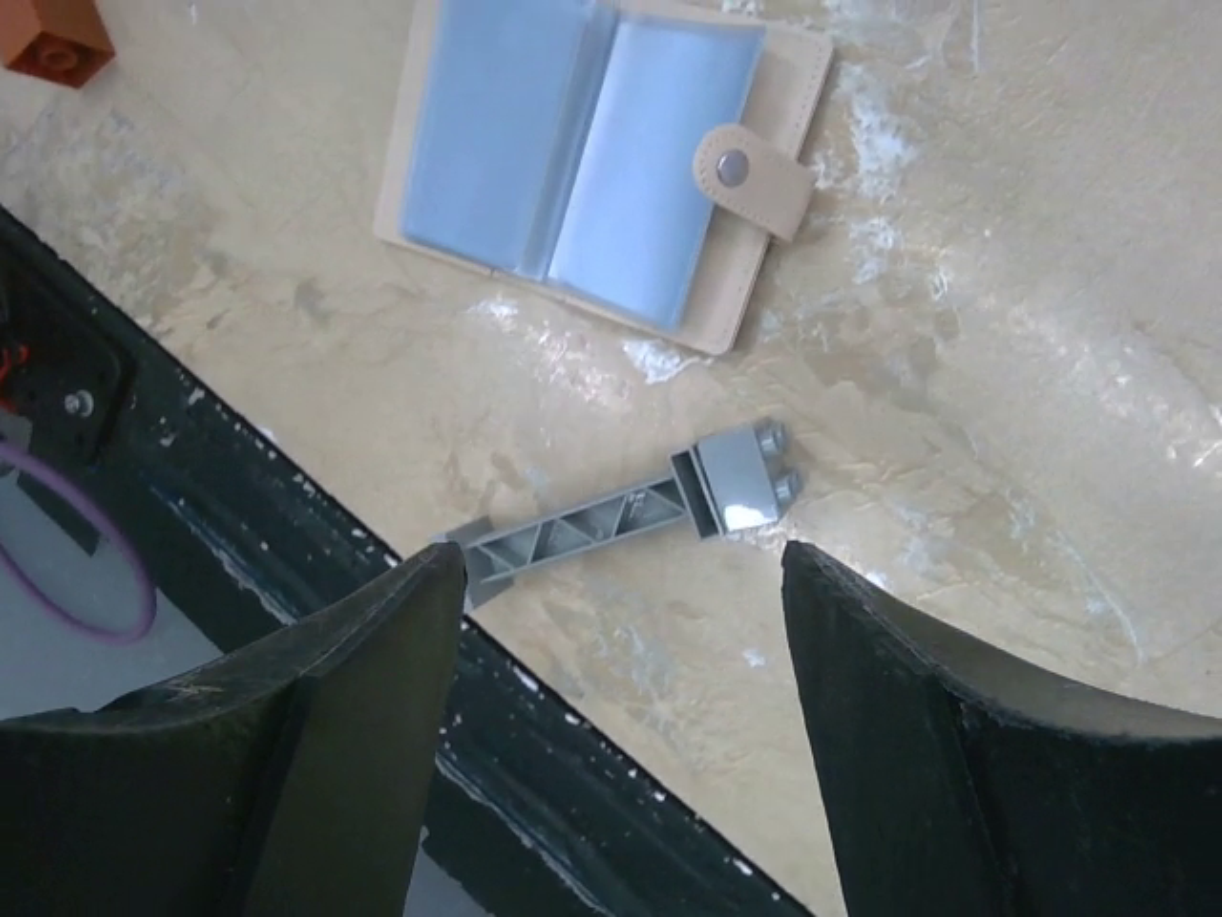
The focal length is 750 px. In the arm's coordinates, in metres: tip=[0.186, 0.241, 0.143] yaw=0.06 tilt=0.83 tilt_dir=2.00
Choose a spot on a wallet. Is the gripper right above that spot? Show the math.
Wallet: pixel (592, 151)
Spot straight below the gripper: (735, 492)
Error right in the image ≈ -0.054 m
Error up in the image ≈ 0.112 m
Image right, in the arm's axes = (cos(yaw), sin(yaw)) = (cos(0.06), sin(0.06)) = (0.998, 0.060)
Image up, in the arm's axes = (-sin(yaw), cos(yaw)) = (-0.060, 0.998)
Move = error right × image right + error up × image up = -0.054 × (0.998, 0.060) + 0.112 × (-0.060, 0.998) = (-0.061, 0.109) m
Target = tip + move = (0.186, 0.241) + (-0.061, 0.109) = (0.125, 0.350) m
Length of the move = √((-0.061)² + 0.109²) = 0.125 m
Lined up (within 0.02 m)? 0.125 ≥ 0.02, so no
